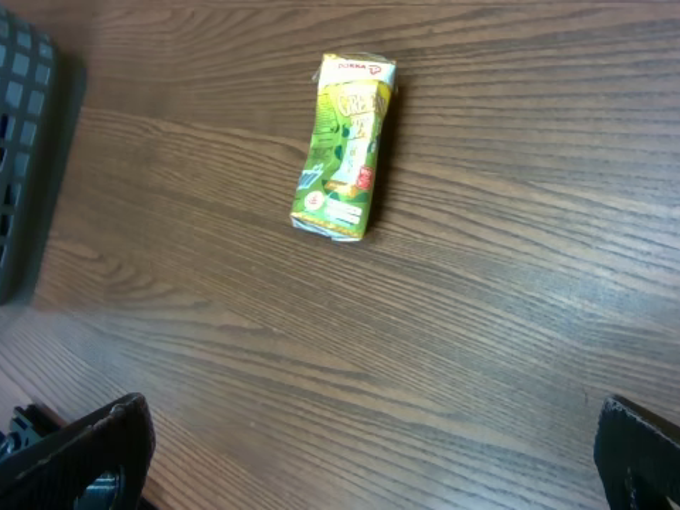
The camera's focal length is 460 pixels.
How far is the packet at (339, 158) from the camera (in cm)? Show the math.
Real size ≈ 13.2 cm
Opposite edges: (325, 235), (360, 54)
Size in the image = √((360 - 325)² + (235 - 54)²) = 184 px
Distance from the camera = focal length · real size / size in the image = 460 · 13.2 / 184 = 33.0 cm
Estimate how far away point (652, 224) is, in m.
0.270
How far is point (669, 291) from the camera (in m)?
0.262
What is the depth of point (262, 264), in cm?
40.7
